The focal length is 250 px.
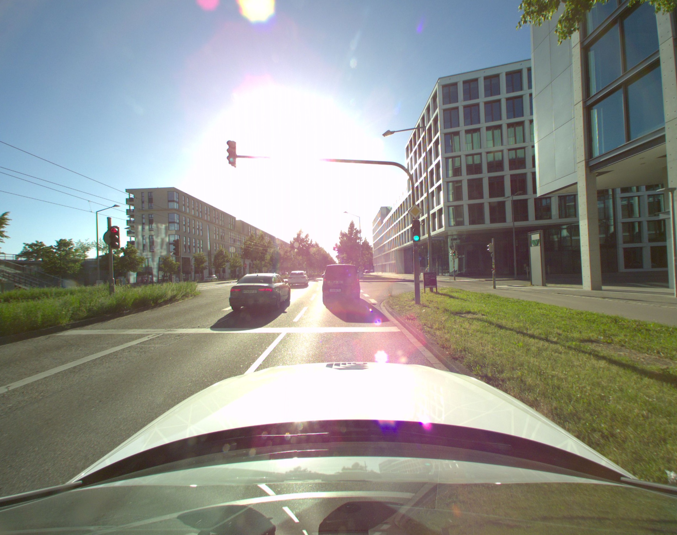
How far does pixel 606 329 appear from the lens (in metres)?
5.51

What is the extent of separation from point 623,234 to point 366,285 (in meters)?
38.4

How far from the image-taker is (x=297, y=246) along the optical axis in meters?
53.6

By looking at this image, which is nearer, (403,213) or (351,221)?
(351,221)

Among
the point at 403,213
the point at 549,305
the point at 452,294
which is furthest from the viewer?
the point at 403,213

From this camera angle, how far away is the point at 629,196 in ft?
113

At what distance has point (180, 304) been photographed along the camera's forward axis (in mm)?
12099

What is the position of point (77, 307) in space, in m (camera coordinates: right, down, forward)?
(-8.22, 1.26, 7.84)

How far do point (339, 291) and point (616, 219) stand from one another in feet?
148

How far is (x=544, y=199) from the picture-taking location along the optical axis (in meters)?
32.9

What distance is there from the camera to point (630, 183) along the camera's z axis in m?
17.4

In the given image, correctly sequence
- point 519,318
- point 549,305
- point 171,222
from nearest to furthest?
1. point 519,318
2. point 549,305
3. point 171,222

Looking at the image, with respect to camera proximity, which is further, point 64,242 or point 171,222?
point 171,222

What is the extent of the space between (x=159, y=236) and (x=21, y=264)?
25198 mm

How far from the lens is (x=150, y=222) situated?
223ft

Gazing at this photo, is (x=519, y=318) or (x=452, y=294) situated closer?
(x=519, y=318)

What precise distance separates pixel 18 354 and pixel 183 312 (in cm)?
470

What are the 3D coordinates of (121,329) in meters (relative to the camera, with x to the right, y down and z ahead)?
(-6.09, 1.73, 6.97)

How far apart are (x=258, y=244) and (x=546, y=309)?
6138cm

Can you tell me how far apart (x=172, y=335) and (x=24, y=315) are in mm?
3878

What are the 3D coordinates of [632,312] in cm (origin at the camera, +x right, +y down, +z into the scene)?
(936, 147, 819)

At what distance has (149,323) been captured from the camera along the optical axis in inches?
301

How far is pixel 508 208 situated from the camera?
110 feet
